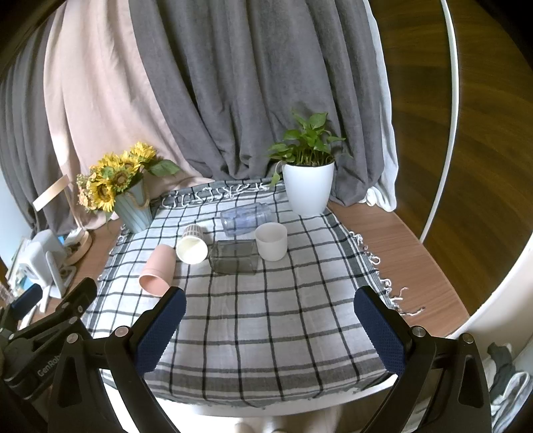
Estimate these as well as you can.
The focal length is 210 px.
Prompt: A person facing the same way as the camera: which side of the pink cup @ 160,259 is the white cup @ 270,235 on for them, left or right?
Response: right

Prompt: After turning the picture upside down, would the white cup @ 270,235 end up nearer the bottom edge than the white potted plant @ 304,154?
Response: no

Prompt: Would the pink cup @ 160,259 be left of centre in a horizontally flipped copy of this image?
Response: no

